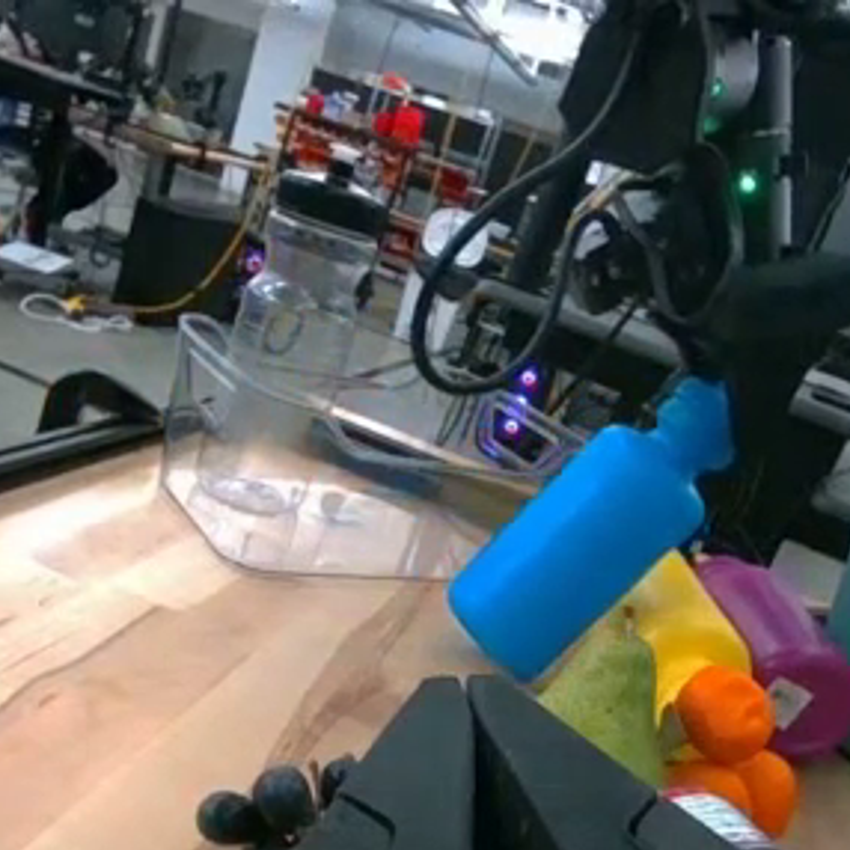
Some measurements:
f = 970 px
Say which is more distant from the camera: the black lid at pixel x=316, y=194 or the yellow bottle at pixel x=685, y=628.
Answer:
the black lid
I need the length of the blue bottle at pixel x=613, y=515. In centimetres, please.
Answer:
17 cm
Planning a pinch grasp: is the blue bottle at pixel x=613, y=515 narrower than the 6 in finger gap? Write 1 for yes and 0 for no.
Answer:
1
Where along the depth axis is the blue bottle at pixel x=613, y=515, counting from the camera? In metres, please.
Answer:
0.48 m
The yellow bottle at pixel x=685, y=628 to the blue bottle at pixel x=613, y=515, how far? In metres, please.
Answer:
0.07 m
